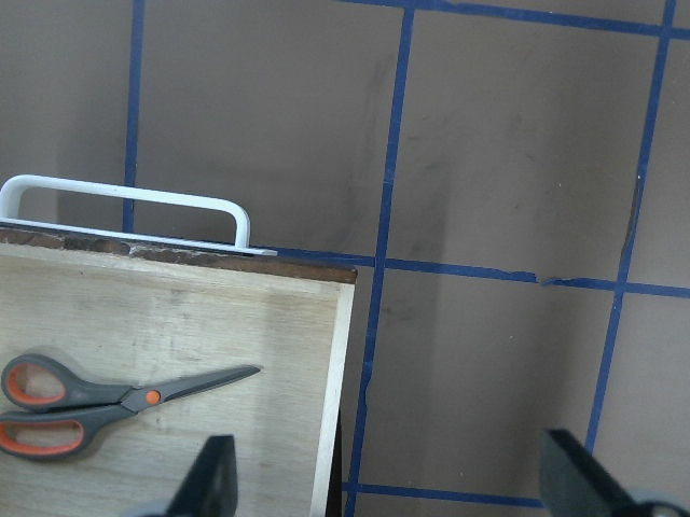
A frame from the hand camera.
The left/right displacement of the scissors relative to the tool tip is 21.0 centimeters to the left.
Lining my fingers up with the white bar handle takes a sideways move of 23.4 centimeters to the left.
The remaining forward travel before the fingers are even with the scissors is 20.5 centimeters.
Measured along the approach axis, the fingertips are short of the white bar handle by 18.2 centimeters.
